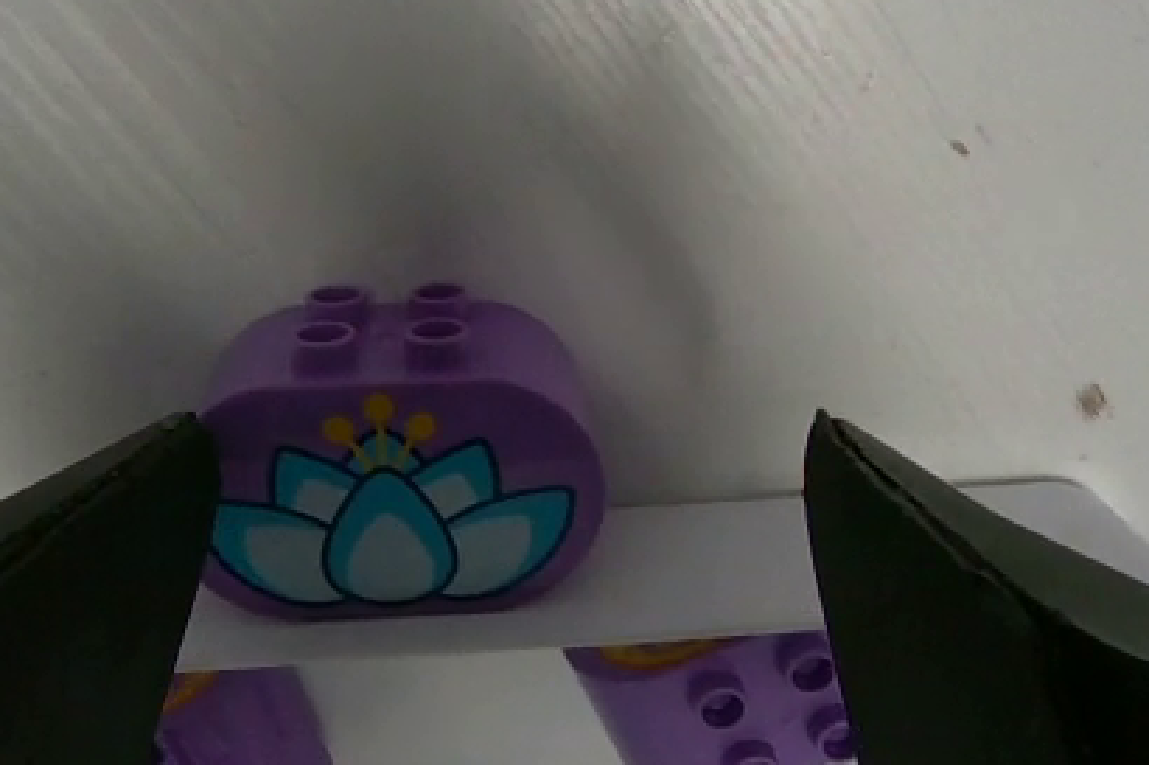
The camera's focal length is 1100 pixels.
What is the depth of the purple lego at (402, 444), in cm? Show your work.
Actual span ≈ 4.6 cm
Opposite edges: (398, 304), (407, 612)
Span in the image = √((407 − 398)² + (612 − 304)²) = 308 px
Distance from the camera = focal length × actual span / span in the image = 1100 × 4.6 / 308 = 16.4 cm
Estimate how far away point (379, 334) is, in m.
0.164
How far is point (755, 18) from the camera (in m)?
0.167
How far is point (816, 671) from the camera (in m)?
0.183
